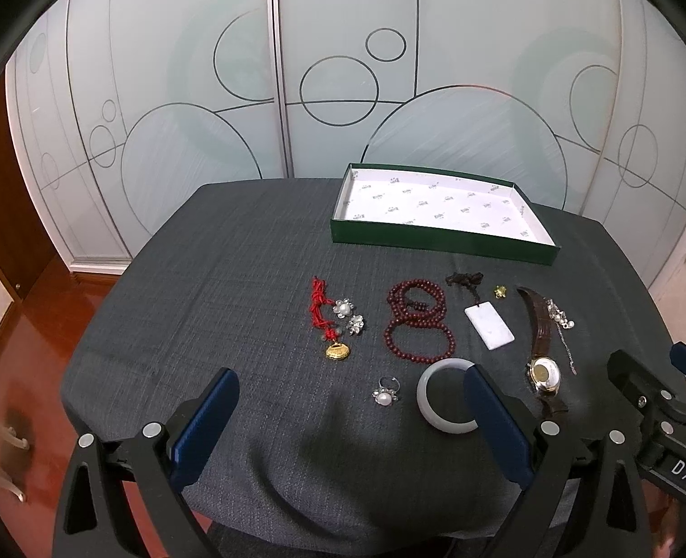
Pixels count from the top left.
- What depth would a depth sensor at the camera report for the spot at pixel x=155, y=319? Use centimeters.
- Around 28.0 cm.
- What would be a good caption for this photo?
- A robot gripper's view of assorted jewelry laid out on a table with a dark cloth.
- How far is it from the dark cloth table seen at x=239, y=271 over to the white rectangular pendant seen at x=489, y=327? Use centimeters.
- Around 29.7 cm.
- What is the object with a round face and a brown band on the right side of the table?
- It is a wristwatch.
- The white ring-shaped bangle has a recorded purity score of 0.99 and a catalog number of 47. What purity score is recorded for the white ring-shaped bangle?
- 0.99
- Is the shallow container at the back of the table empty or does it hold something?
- It is empty.
